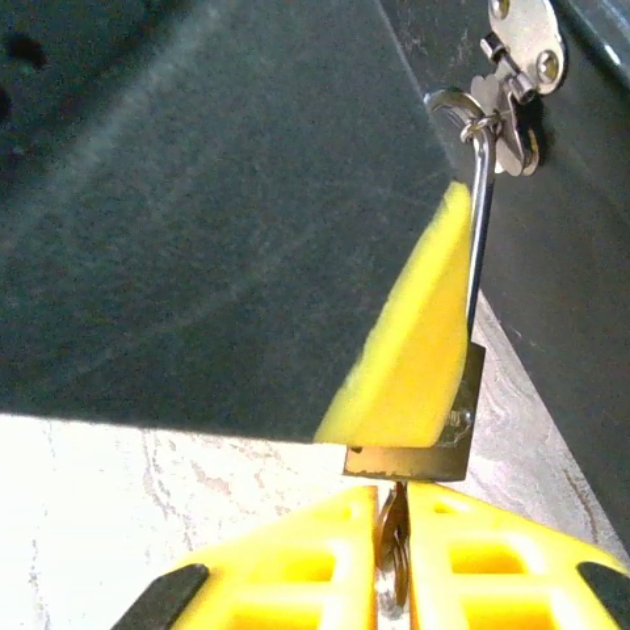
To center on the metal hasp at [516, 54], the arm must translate right.
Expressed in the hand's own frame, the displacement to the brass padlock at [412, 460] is 0.1 inches right, 0.5 inches up and 0.1 inches back.
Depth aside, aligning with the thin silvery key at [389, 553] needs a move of 0.0 inches left and 0.2 inches down.
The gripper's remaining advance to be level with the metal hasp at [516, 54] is 1.6 inches.
